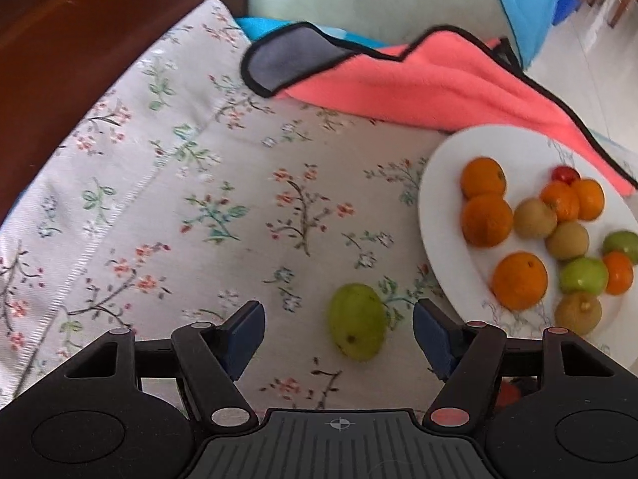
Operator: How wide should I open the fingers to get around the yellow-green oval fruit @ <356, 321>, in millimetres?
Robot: ~30 mm.
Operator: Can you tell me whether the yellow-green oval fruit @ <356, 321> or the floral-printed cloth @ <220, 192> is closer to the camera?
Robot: The yellow-green oval fruit.
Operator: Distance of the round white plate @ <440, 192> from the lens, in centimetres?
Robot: ~23.1 cm.
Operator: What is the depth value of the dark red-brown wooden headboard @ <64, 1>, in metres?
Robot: ~0.143 m.
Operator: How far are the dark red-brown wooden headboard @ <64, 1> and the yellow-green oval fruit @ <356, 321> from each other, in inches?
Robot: ~9.4 in.
